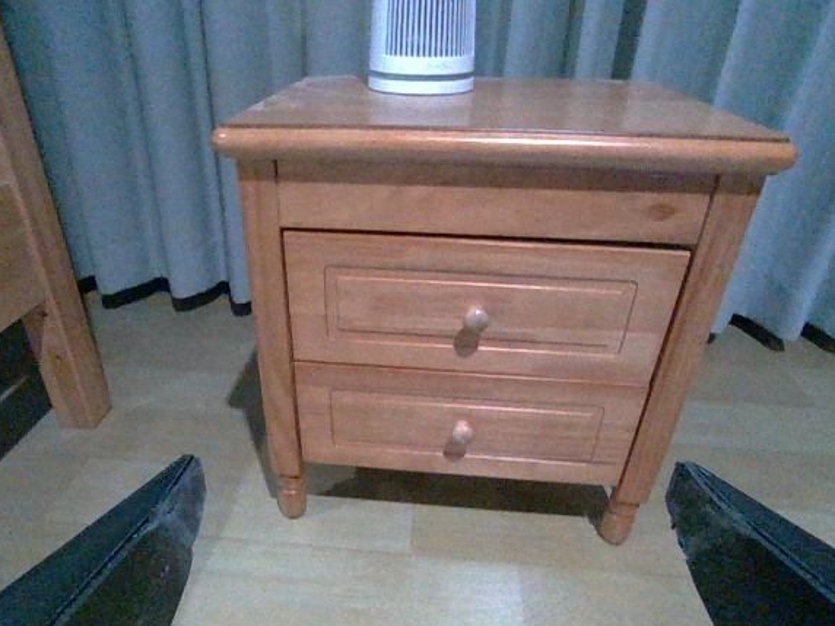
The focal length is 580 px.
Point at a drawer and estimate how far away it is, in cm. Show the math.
Pixel: (568, 310)
Edge pixels: (290, 294), (669, 318)
Size in pixels = √((669 - 290)² + (318 - 294)²) = 380 px
Physical size ≈ 35.8 cm
Distance = focal length · physical size / size in pixels = 580 · 35.8 / 380 = 54.6 cm
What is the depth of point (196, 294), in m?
1.20
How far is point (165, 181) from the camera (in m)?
1.08
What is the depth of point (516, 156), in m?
0.47
